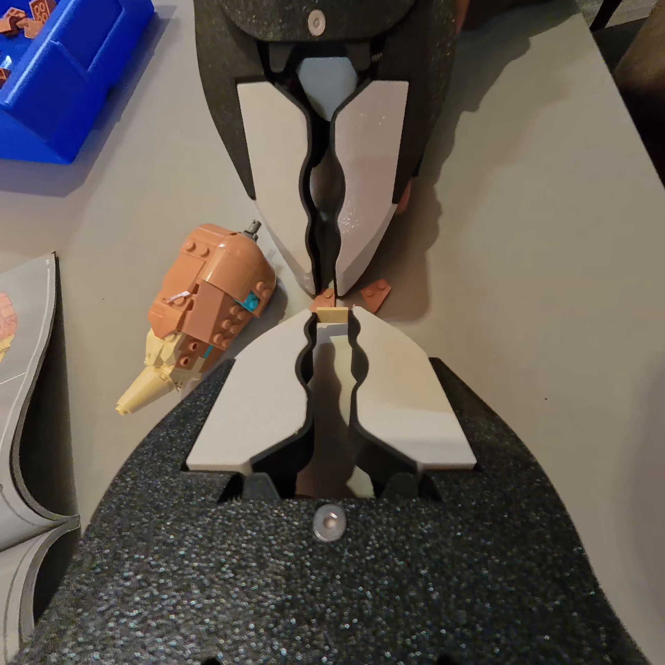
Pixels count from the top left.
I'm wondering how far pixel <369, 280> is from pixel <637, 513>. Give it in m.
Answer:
Estimated: 0.157 m.
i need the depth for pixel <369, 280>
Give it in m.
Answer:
Approximately 0.163 m.
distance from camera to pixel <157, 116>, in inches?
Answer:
The depth is 9.0 in.
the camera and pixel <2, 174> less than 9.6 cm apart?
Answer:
Nope
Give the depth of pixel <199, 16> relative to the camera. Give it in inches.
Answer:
Its depth is about 3.9 in.
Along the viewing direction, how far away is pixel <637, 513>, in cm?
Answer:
About 11.7 cm from the camera.
